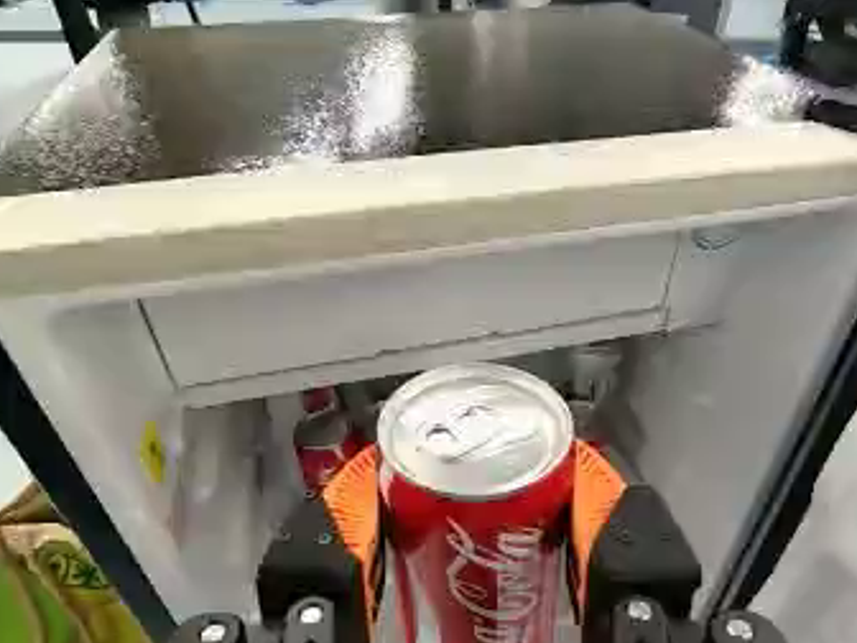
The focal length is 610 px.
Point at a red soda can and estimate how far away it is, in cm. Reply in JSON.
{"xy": [325, 440], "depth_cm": 54.0}
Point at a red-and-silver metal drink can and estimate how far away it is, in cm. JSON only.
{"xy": [473, 435], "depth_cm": 17.3}
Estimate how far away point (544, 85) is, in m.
0.369
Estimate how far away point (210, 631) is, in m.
0.123
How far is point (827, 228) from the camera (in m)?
0.331
